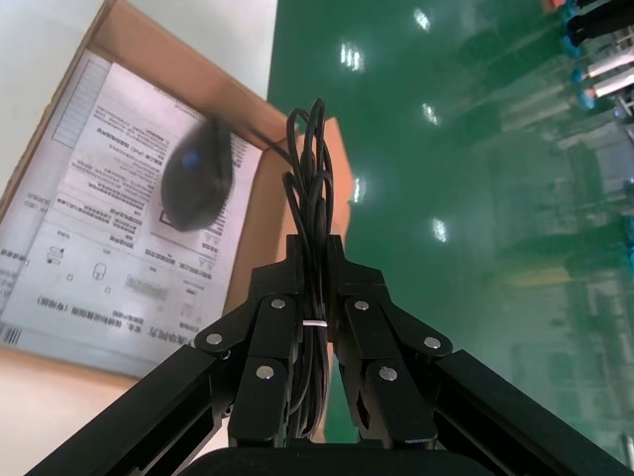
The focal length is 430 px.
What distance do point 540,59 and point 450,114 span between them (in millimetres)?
1491

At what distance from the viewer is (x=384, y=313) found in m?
0.111

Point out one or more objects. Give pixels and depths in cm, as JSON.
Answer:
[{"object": "mouse", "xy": [197, 186], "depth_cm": 31.4}]

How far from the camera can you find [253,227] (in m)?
0.351

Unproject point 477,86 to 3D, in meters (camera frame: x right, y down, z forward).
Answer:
(0.852, -0.804, 2.357)

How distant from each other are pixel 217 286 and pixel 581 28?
4.309 metres

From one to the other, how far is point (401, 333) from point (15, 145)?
278 mm

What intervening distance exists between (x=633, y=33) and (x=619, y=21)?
236 millimetres

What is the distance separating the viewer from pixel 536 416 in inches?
3.19

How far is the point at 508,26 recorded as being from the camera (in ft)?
9.376

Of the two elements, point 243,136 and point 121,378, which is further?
point 243,136

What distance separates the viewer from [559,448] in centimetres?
7.5

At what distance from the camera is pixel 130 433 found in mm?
72

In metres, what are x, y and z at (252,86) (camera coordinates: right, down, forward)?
(-0.062, -0.143, 0.406)

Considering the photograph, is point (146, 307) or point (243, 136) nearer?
point (146, 307)

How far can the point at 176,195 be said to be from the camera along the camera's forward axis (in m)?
0.311

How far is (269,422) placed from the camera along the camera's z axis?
7.5 centimetres

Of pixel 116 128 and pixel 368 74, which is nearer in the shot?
pixel 116 128
